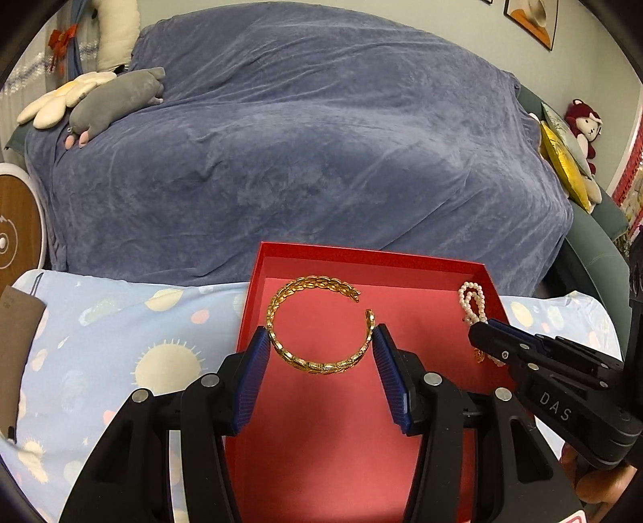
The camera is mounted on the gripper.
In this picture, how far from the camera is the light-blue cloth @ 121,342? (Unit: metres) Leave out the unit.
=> 0.171
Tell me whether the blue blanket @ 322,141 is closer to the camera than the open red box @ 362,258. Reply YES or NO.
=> NO.
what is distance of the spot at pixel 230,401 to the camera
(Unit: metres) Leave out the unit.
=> 0.067
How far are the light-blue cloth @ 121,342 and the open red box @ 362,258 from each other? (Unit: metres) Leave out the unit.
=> 0.250
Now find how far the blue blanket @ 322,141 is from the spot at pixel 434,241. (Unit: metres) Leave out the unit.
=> 0.421
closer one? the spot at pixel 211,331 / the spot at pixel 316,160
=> spot at pixel 211,331
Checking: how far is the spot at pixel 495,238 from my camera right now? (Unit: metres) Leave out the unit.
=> 0.677
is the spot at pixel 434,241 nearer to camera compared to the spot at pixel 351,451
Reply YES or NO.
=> NO.
